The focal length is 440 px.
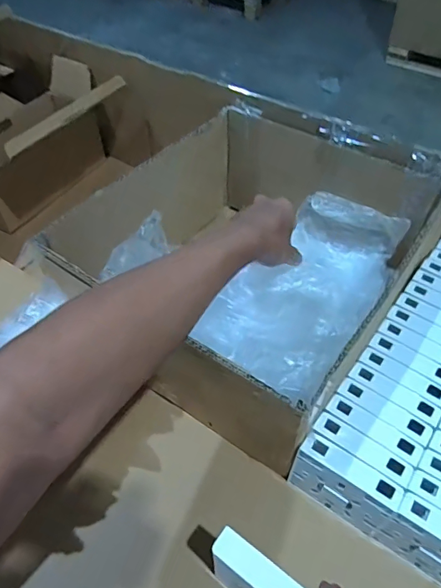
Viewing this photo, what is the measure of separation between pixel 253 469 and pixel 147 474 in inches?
4.09

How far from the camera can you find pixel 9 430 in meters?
0.21

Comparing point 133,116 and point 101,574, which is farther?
point 133,116

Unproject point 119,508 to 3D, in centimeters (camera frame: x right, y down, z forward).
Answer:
(-9.3, 19.8, 40.3)

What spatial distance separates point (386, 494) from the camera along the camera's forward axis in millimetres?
330

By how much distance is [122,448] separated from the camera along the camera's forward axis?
442 millimetres

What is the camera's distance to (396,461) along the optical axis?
0.35m

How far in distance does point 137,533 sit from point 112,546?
22 mm

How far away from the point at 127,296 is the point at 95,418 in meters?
0.08

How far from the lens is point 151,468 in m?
0.43

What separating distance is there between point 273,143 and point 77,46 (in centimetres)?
33.6

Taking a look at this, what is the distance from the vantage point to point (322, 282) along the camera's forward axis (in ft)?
1.75

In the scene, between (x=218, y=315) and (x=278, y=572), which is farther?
(x=218, y=315)

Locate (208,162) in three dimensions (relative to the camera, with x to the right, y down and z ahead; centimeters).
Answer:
(-1.6, -18.3, 62.2)

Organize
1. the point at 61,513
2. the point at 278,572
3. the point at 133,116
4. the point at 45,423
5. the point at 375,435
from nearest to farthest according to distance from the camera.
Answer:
the point at 45,423, the point at 278,572, the point at 375,435, the point at 61,513, the point at 133,116

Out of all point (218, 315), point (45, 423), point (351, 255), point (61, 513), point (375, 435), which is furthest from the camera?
point (351, 255)

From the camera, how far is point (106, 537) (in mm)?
388

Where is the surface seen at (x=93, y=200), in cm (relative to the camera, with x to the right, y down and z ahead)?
(-13.1, -9.7, 46.6)

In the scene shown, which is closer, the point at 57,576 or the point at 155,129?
the point at 57,576

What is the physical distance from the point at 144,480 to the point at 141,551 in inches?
2.40

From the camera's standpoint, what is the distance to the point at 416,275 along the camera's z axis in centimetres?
47.7

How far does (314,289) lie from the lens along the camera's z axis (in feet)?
1.73

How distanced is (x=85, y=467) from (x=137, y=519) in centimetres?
7.3
